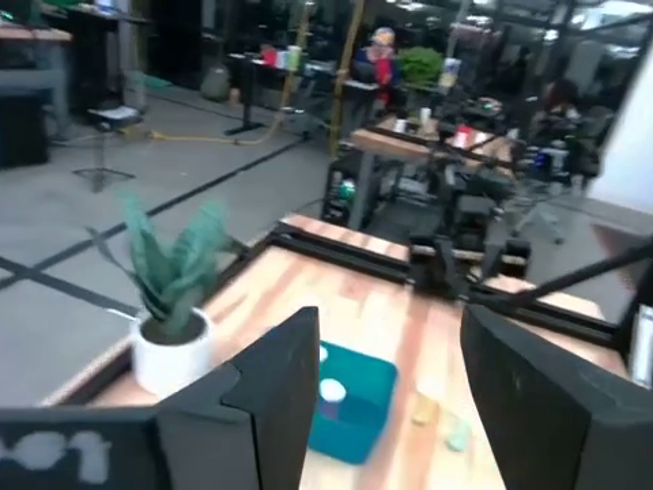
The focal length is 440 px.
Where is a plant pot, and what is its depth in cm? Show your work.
Pixel: (169, 365)
Opposite edges: (133, 355), (209, 351)
Size in pixels = sqrt((209 - 133)^2 + (355 - 351)^2) = 76 px
True size: about 8.9 cm
Depth = focal length * true size / size in pixels = 440 * 8.9 / 76 = 51.5 cm
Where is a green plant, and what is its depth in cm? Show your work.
Pixel: (172, 274)
Opposite edges: (135, 283), (224, 221)
Size in pixels = sqrt((224 - 135)^2 + (283 - 221)^2) = 108 px
True size: about 12.5 cm
Depth = focal length * true size / size in pixels = 440 * 12.5 / 108 = 50.9 cm
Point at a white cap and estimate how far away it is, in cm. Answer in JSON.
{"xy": [332, 392], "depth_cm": 54.2}
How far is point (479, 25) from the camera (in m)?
3.844
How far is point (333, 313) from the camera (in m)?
0.807
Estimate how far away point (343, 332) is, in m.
0.762
